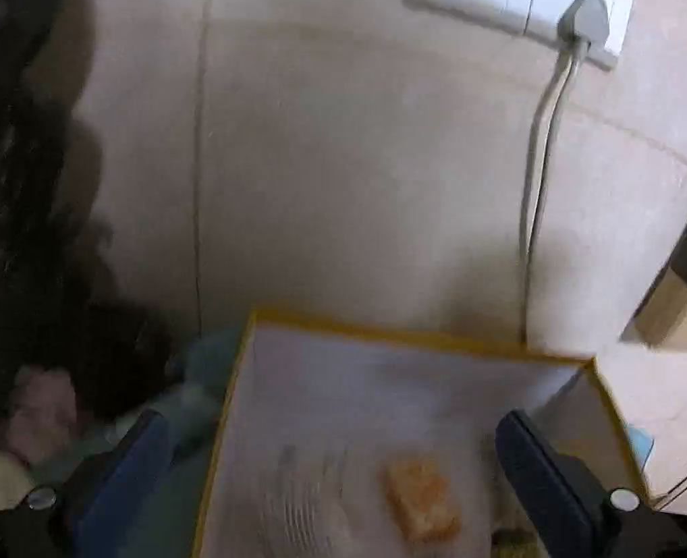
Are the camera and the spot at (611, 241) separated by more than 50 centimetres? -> no
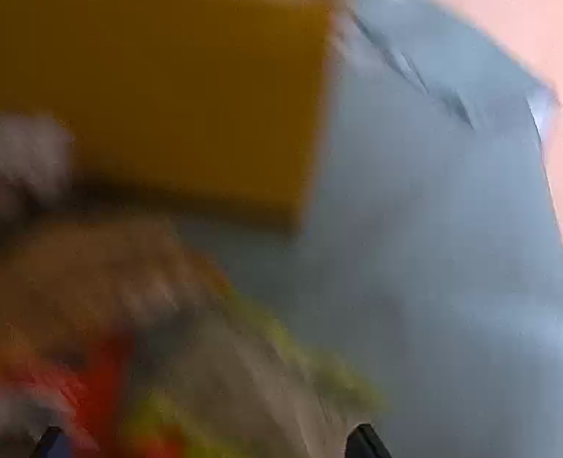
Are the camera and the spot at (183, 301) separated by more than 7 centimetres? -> yes
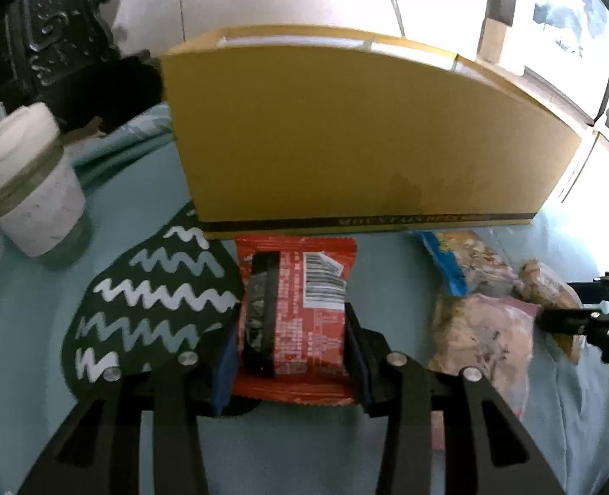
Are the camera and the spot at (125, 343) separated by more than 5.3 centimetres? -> yes
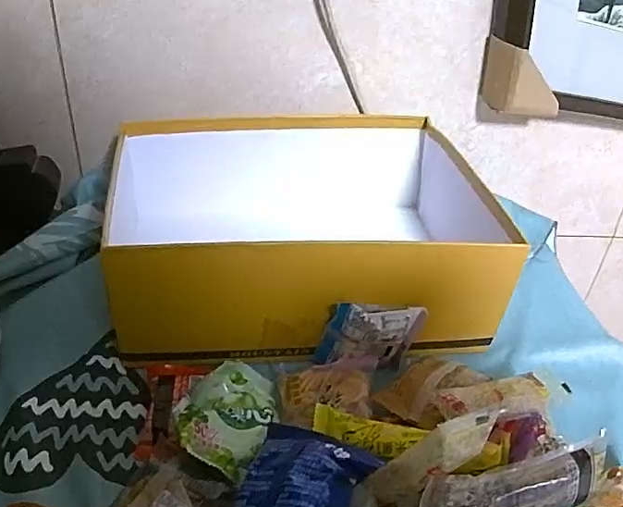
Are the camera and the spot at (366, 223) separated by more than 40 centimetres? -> yes
